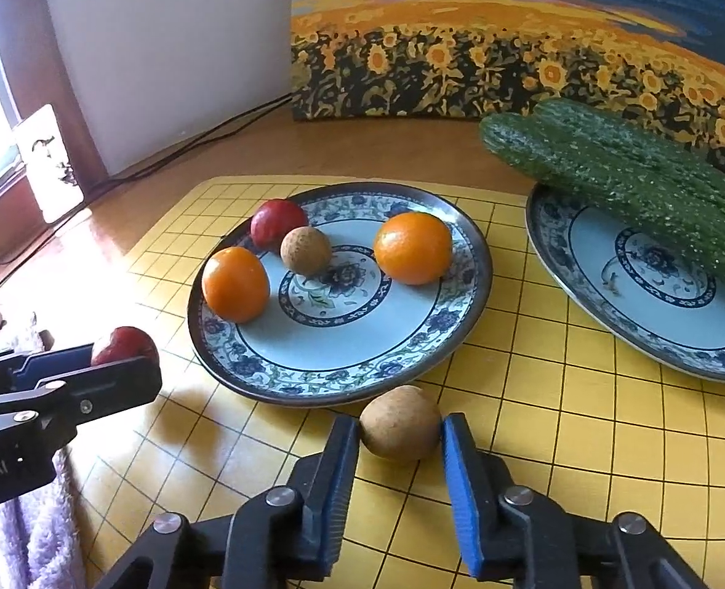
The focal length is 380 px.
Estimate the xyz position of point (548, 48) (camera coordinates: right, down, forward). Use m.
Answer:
(0.167, -0.240, 0.274)

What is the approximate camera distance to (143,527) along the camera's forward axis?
11.5 centimetres

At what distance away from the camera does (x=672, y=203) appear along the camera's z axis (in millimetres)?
132

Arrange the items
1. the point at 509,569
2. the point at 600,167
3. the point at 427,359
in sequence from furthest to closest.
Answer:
1. the point at 600,167
2. the point at 427,359
3. the point at 509,569

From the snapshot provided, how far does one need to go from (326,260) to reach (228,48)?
41.3cm

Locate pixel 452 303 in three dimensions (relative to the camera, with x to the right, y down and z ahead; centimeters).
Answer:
(3.9, 0.4, 16.1)

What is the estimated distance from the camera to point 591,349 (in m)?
0.141

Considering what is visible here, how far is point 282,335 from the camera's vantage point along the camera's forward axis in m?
0.169

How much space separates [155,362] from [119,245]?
0.203m

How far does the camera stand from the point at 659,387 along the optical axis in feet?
0.394

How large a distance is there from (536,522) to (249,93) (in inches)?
21.19

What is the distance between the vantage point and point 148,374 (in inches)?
5.10

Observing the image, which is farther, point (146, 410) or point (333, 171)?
point (333, 171)

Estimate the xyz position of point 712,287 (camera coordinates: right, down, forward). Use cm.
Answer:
(19.2, -0.9, 14.3)

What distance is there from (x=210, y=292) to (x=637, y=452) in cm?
18.9

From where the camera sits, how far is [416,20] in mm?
306

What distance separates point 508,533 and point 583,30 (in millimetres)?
399

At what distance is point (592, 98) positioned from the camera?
0.279 meters

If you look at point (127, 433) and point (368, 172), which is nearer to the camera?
point (127, 433)

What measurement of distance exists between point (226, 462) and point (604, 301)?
17.7 cm

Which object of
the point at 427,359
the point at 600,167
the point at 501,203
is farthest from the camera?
the point at 501,203

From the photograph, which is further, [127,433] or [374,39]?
[374,39]

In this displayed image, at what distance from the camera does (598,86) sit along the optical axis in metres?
0.270
